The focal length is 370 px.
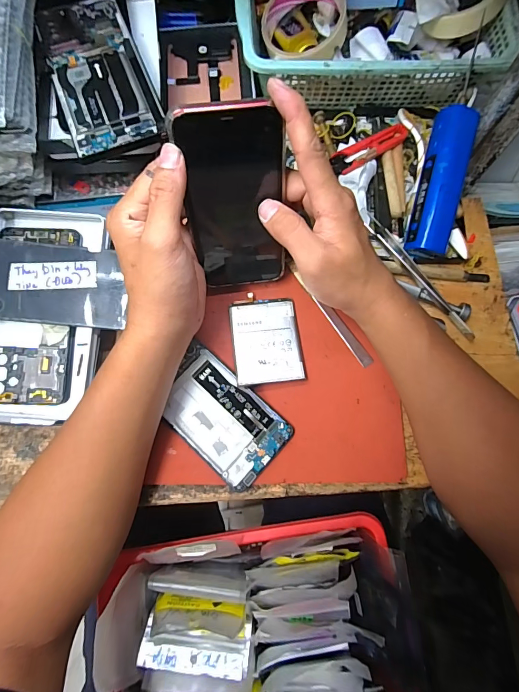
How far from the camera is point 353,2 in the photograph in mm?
379

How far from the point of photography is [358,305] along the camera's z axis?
0.29 meters

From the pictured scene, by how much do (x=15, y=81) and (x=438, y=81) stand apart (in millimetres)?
379

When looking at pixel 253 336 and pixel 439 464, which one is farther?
pixel 253 336

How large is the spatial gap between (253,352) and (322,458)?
0.364ft

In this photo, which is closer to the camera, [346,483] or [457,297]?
[346,483]

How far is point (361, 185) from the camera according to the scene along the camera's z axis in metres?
0.36

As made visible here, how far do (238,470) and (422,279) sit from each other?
0.784ft

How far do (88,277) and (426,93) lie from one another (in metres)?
0.39

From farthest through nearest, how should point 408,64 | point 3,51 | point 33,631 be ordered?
point 408,64 → point 3,51 → point 33,631

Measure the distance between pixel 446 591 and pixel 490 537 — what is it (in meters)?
0.59

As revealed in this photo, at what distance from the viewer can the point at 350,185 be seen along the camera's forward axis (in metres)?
0.37

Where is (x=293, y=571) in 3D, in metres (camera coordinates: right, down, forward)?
(0.030, 0.196, 0.328)

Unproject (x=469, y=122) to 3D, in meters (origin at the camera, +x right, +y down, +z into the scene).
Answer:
(0.188, -0.200, 0.327)

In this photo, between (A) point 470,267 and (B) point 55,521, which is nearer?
(B) point 55,521

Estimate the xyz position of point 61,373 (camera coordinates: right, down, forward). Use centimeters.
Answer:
(-17.2, 2.4, 32.8)

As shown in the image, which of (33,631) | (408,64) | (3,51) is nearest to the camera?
(33,631)

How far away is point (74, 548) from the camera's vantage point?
0.26m

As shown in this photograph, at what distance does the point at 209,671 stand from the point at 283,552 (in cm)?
10.4

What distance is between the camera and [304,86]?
14.56 inches

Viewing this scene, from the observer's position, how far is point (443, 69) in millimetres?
339

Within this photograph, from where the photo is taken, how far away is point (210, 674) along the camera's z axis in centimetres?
29.9

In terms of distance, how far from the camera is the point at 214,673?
29.9 cm
